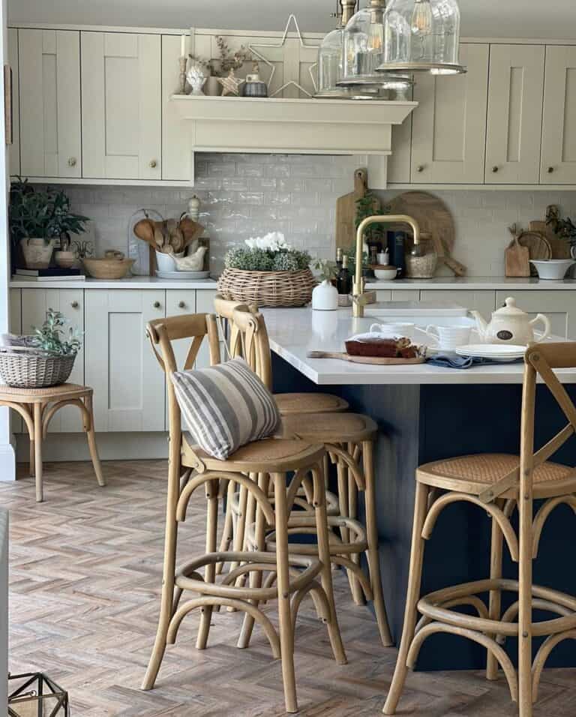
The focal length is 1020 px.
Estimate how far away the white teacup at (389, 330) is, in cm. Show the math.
Opposite edges: (369, 328), (413, 331)
Real size ≈ 14.2 cm
Apparent size = √((413 - 369)² + (331 - 328)²) = 44 px
Depth = focal length × real size / apparent size = 1020 × 14.2 / 44 = 329.2 cm
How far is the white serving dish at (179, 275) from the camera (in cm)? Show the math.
Opposite edges: (156, 275), (209, 275)
Real size ≈ 30.8 cm
Apparent size = 209 - 156 = 53 px
Depth = focal length × real size / apparent size = 1020 × 30.8 / 53 = 592.8 cm
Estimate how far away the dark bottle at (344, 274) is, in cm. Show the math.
Opposite edges: (344, 254), (344, 295)
Real size ≈ 18.6 cm
Apparent size = 295 - 254 = 41 px
Depth = focal length × real size / apparent size = 1020 × 18.6 / 41 = 462.7 cm
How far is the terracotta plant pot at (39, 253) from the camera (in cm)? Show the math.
Opposite edges: (21, 248), (54, 248)
Real size ≈ 18.2 cm
Apparent size = 54 - 21 = 33 px
Depth = focal length × real size / apparent size = 1020 × 18.2 / 33 = 562.5 cm
